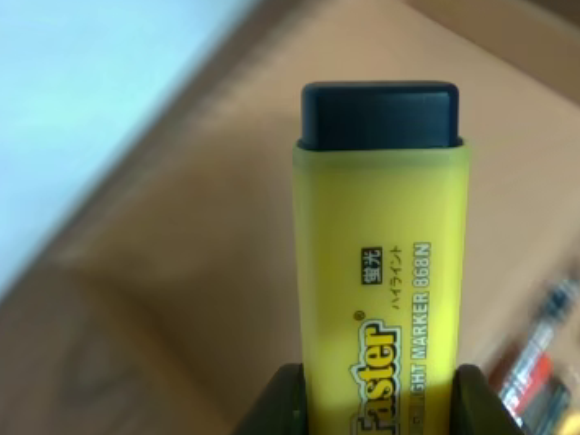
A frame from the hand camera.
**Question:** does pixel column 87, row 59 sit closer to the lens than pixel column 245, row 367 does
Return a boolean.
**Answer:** False

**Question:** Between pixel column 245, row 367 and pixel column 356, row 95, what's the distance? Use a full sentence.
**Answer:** Going straight from pixel column 245, row 367 to pixel column 356, row 95 covers 17.0 cm.

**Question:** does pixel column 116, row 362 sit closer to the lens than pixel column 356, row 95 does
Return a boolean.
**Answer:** False

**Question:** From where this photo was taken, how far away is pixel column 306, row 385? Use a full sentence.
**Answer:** Measured from the camera, pixel column 306, row 385 is 8.6 cm away.

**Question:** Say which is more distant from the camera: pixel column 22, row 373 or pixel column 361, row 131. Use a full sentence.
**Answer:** Between pixel column 22, row 373 and pixel column 361, row 131, the one lying at greater depth is pixel column 22, row 373.

